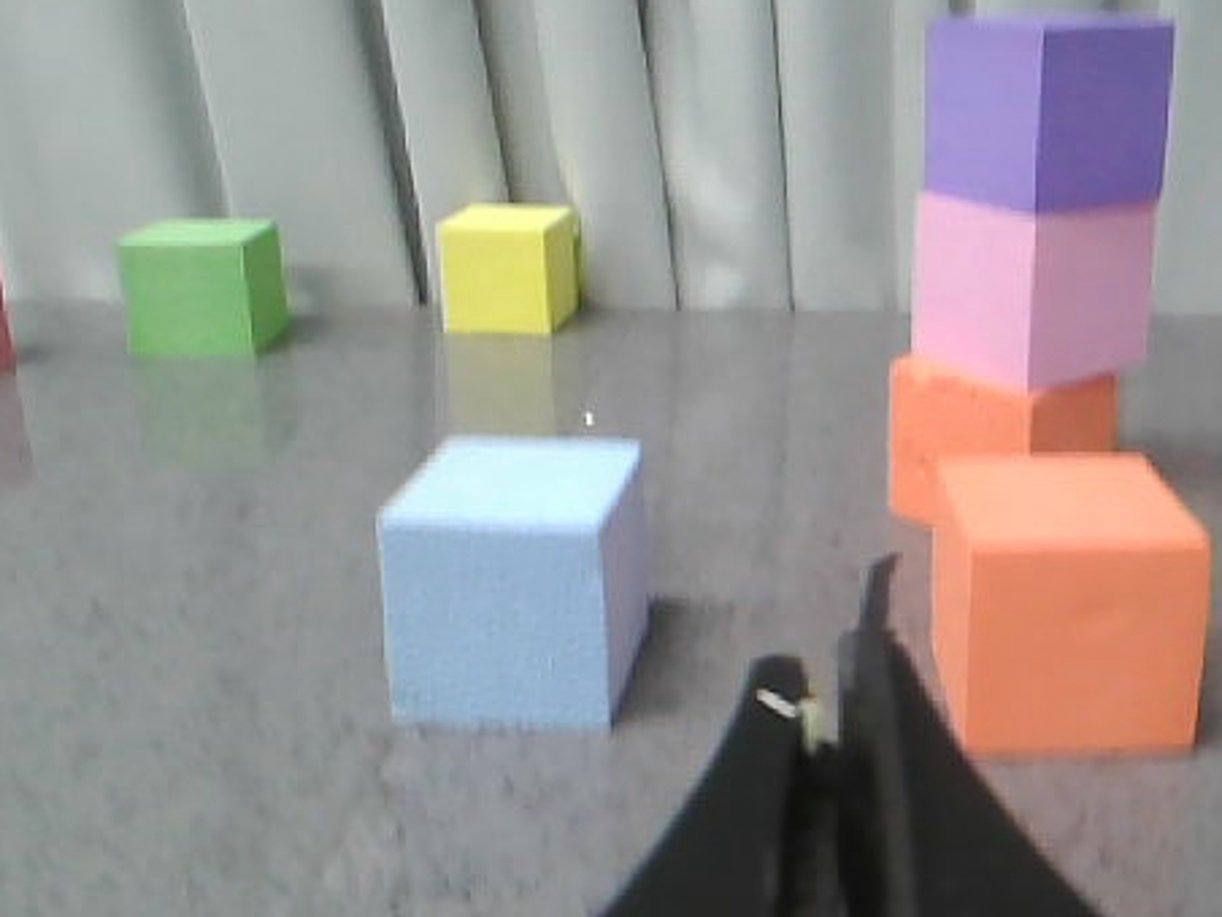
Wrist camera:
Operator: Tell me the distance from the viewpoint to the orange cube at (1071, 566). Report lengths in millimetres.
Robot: It's roughly 337mm from the lens.
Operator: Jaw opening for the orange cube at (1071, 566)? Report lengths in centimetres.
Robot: Looks like 7.6cm.
